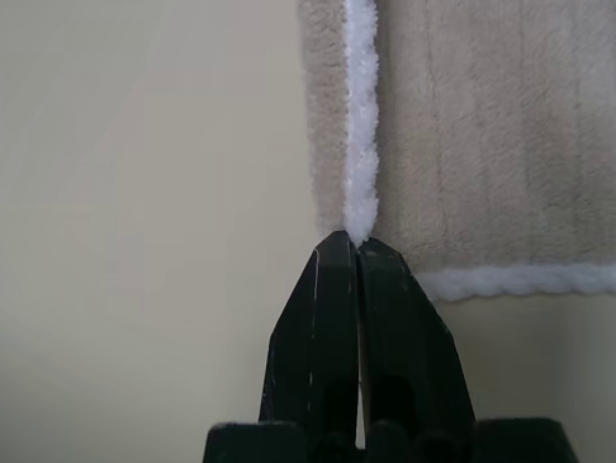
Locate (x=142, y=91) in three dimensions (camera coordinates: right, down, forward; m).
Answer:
(-0.051, -0.043, 0.150)

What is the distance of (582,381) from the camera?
5.82 inches

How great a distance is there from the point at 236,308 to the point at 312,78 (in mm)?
74

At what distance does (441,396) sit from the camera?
0.251 ft

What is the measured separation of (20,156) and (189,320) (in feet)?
0.25

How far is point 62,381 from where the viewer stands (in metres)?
0.17

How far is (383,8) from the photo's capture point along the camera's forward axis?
136mm

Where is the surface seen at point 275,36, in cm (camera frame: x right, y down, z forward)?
(-0.9, -5.7, 14.4)

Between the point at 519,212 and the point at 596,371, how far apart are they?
2.26 inches

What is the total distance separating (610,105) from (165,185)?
0.13 meters

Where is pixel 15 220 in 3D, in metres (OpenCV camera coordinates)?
(-0.097, -0.004, 0.161)

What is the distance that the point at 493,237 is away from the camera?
0.13m

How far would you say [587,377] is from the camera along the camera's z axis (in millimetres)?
147

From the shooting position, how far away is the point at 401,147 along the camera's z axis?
0.13m

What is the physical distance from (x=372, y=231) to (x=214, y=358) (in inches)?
2.66

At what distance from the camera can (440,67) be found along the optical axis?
0.14 metres

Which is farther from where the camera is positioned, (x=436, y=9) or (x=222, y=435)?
(x=436, y=9)

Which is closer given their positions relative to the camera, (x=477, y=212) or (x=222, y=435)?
(x=222, y=435)

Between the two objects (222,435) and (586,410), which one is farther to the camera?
(586,410)

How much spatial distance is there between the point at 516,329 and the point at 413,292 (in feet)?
0.22

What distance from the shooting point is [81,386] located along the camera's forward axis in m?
0.17
